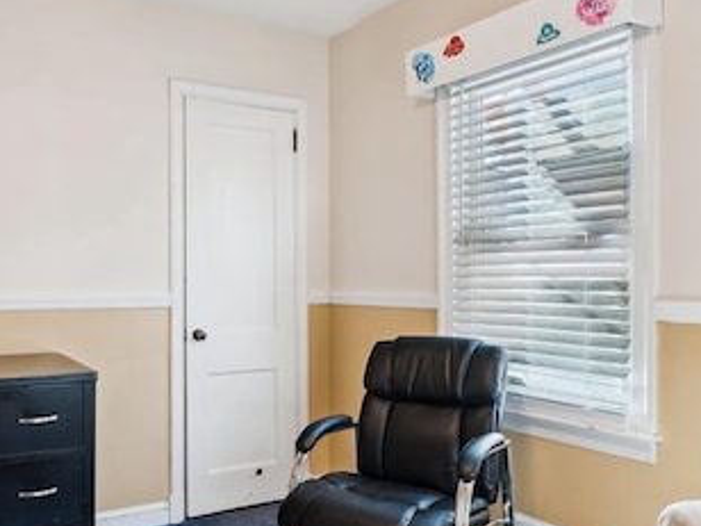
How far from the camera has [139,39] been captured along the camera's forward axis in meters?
3.18

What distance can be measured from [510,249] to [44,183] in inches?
76.8

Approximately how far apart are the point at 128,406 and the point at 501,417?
5.44 feet

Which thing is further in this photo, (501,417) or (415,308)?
(415,308)

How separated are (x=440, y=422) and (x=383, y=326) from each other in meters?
0.94

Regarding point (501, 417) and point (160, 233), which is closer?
point (501, 417)

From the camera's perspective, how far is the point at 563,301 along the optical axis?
257 centimetres

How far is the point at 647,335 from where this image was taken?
89.7 inches

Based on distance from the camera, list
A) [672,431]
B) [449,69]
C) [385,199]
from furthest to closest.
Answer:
[385,199]
[449,69]
[672,431]

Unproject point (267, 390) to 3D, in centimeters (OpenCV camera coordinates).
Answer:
(-44, 66, 355)

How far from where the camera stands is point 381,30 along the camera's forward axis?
11.3ft

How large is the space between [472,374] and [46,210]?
1.88m

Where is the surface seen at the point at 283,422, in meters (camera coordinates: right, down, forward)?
(-0.36, 0.83, 3.60)

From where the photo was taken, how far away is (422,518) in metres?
2.06

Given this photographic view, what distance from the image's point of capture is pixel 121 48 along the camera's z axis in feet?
10.3

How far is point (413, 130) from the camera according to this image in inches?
127

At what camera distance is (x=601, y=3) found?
2.28 m

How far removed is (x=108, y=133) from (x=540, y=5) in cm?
186

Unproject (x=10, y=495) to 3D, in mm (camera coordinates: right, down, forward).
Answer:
(-1128, 767, 2201)

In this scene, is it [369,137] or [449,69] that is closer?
[449,69]

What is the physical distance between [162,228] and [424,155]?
49.0 inches

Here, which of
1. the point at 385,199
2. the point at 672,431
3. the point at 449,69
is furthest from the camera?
the point at 385,199

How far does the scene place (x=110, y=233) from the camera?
3.07 m
